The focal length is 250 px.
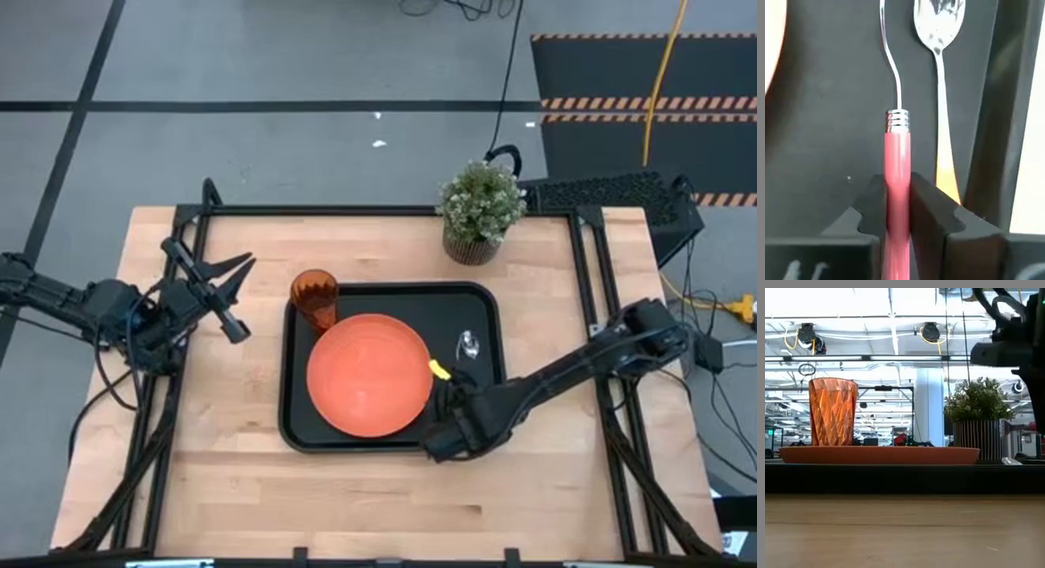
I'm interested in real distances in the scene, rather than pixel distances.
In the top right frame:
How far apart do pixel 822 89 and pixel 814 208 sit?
7.8 centimetres

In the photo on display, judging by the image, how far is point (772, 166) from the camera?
0.497 ft

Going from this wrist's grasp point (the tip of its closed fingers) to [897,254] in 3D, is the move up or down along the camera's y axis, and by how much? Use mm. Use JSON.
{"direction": "down", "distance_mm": 24}

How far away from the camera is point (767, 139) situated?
151mm

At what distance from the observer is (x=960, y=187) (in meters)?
0.180

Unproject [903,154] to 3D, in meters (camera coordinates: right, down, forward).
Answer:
(-0.001, 0.006, 0.100)

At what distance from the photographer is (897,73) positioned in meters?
0.172

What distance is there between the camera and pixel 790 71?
157 mm

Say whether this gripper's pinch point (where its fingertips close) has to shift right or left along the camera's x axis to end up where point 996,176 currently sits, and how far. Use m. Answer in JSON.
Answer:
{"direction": "right", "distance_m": 0.068}

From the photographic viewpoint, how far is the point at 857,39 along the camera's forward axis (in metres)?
0.167

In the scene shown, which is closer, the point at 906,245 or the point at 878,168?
the point at 906,245

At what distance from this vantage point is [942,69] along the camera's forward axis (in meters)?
0.177

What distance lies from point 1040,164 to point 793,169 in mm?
171

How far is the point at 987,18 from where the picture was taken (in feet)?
0.618

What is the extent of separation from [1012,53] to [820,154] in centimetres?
15.1

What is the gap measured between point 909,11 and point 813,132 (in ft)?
0.350

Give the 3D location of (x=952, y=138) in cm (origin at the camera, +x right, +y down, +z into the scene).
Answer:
(3.2, -0.1, 18.0)

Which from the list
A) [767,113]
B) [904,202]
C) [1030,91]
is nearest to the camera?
[904,202]

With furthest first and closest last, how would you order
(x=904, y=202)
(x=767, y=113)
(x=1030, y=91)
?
1. (x=1030, y=91)
2. (x=767, y=113)
3. (x=904, y=202)

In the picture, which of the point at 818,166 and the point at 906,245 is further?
the point at 818,166

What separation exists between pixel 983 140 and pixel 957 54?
2.48 inches

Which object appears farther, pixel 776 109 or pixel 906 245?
pixel 776 109

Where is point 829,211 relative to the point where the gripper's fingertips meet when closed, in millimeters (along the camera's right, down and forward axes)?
(-43, 27, 48)

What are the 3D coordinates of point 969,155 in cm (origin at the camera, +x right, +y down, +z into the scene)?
(4.4, 1.1, 18.3)

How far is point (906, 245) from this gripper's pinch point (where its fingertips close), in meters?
0.026

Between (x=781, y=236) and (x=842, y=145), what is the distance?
0.071 meters

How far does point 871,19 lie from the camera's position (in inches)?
6.69
